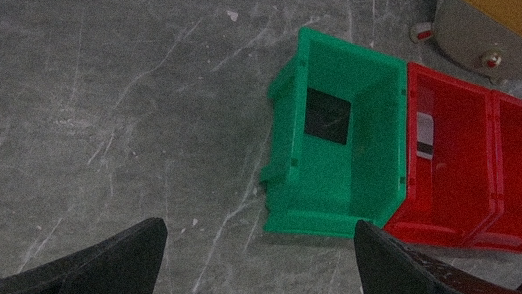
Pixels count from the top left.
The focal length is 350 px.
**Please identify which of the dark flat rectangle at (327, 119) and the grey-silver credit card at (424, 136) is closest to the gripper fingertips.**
the dark flat rectangle

